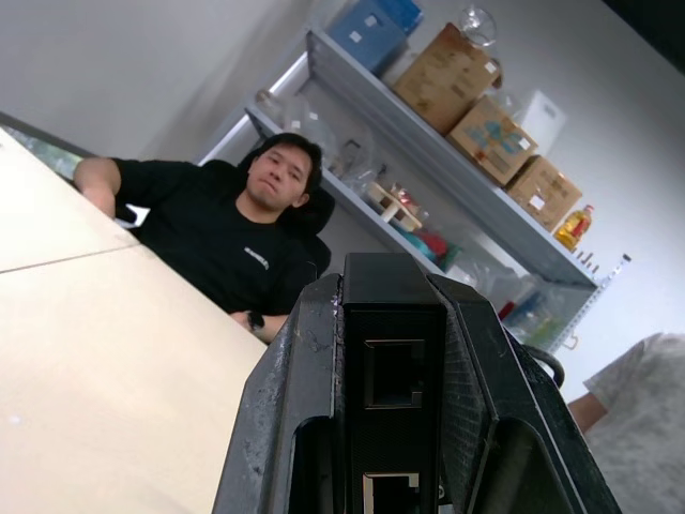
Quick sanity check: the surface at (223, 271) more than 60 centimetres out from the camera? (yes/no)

Yes

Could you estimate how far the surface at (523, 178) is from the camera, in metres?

Somewhere near 1.489 metres.

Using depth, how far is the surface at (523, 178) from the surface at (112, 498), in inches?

60.4 inches or so.

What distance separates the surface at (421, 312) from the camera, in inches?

2.9 inches.

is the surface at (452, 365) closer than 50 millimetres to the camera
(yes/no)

No

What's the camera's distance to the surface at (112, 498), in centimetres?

It's about 23.2 centimetres away.

